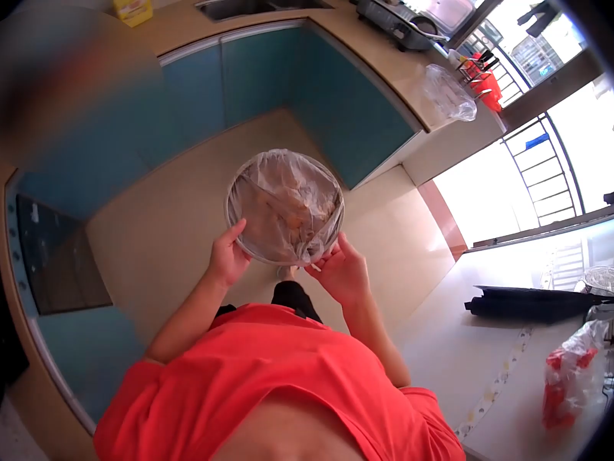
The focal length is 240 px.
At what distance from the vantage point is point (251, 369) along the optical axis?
0.192 metres

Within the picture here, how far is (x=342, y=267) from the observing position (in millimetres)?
407

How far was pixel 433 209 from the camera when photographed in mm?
3420

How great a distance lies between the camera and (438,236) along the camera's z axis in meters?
1.547

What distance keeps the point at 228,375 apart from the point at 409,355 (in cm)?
112.6

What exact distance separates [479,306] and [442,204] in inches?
106.06

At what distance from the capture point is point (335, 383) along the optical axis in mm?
194

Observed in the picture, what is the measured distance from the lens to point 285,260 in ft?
1.230

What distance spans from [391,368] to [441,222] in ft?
13.314

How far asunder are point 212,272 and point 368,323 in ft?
0.886

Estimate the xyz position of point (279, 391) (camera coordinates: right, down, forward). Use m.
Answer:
(-0.021, 0.133, 0.161)

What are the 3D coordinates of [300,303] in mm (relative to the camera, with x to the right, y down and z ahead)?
(-23, 257, 807)

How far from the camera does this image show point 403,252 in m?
1.665

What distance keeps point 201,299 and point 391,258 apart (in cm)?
162.9

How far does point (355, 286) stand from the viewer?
0.382 metres

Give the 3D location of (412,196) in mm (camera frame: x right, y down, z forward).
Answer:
(805, -262, 1660)

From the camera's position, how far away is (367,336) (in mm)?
356
